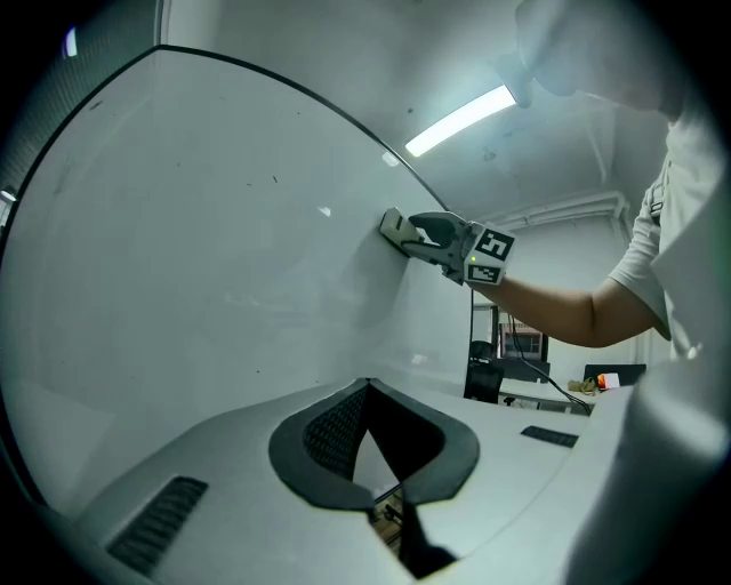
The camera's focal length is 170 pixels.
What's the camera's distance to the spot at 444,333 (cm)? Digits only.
47.6
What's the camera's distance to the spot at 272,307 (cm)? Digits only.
18.9
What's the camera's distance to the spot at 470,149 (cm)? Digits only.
146.7
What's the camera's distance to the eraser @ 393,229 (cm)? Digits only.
29.9
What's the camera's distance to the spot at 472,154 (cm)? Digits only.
151.9
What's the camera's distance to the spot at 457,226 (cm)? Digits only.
29.5
